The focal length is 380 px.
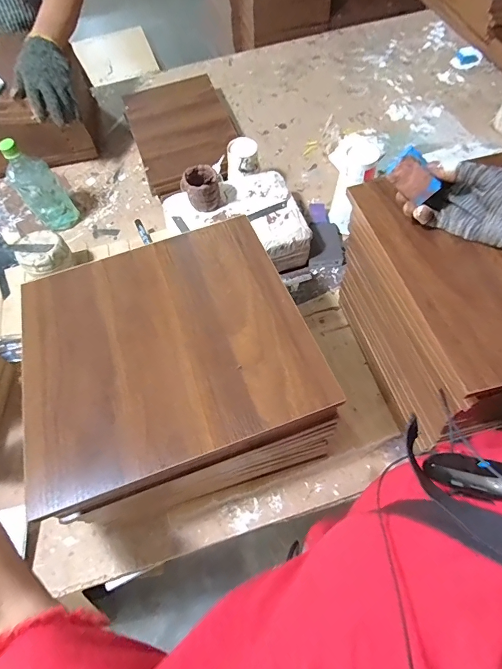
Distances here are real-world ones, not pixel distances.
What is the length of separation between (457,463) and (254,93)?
3.719ft

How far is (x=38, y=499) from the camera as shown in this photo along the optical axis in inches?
14.51

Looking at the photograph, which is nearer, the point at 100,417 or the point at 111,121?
the point at 100,417

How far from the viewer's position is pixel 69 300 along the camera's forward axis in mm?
498

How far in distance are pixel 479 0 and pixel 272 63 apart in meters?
0.582

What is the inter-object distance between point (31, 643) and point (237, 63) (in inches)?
52.90

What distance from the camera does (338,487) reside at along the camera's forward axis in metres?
0.570

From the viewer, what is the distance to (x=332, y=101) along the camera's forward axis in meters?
1.066

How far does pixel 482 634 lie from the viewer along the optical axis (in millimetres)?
163

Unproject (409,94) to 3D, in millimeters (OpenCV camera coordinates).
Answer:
(442, -671, 1064)

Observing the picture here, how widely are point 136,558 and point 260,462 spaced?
223 millimetres

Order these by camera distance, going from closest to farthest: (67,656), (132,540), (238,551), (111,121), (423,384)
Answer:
(67,656) → (423,384) → (132,540) → (111,121) → (238,551)

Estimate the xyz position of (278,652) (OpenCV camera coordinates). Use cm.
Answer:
(1.4, 16.2, 19.4)

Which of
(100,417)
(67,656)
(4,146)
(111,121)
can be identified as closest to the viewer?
(67,656)

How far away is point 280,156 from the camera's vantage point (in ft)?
3.207

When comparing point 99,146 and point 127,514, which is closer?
point 127,514

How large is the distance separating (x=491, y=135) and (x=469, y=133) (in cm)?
5.2

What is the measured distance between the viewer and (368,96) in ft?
3.510

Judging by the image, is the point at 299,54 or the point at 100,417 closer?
the point at 100,417

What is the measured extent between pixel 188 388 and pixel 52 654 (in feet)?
0.776

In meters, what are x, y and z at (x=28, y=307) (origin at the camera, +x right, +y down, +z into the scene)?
(-0.290, -0.035, 0.496)

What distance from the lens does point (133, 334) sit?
18.06 inches

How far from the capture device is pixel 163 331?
45.8 centimetres
